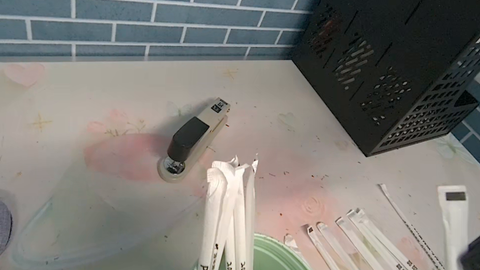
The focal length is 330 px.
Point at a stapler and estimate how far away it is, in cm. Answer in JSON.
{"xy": [194, 135], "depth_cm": 42.3}
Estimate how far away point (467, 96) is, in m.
0.645
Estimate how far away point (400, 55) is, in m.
0.508
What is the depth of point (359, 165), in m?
0.555
